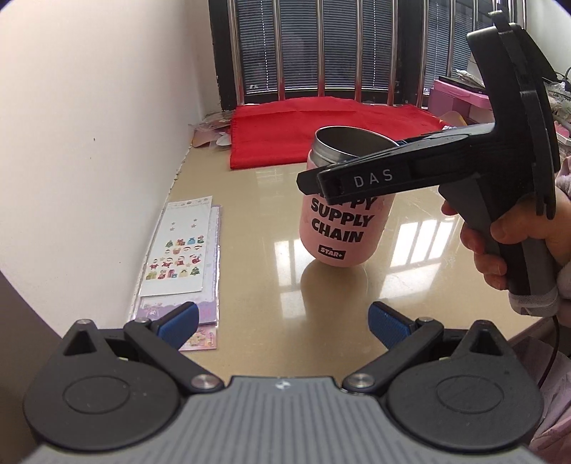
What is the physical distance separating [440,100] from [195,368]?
1015 mm

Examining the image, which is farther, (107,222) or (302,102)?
(302,102)

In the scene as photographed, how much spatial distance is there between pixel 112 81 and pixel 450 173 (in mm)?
332

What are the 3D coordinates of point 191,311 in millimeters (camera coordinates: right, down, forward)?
(-48, 37, 128)

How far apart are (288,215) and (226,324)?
0.17 metres

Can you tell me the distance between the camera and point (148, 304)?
245 mm

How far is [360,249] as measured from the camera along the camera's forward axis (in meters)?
0.23

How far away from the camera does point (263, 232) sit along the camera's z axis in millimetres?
331

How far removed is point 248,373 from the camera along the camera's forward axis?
19.7 cm

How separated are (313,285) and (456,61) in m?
1.07

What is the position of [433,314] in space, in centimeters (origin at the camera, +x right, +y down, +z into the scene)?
(14.4, 7.3, 22.6)

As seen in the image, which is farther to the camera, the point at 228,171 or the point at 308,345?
the point at 228,171

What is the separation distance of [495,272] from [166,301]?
0.931 feet

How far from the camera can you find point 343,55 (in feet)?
2.34

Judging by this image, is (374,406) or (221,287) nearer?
(374,406)

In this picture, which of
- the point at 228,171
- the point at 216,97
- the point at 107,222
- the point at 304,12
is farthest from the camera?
the point at 216,97

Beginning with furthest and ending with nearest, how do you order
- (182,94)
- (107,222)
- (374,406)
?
(182,94) > (107,222) > (374,406)

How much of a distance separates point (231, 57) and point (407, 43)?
0.63 m

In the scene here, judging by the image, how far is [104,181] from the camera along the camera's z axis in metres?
0.22

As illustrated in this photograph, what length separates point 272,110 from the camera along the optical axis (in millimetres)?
599

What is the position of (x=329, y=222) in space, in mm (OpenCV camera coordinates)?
(35, -14, 212)

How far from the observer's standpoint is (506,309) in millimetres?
214

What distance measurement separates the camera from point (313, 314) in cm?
23.9
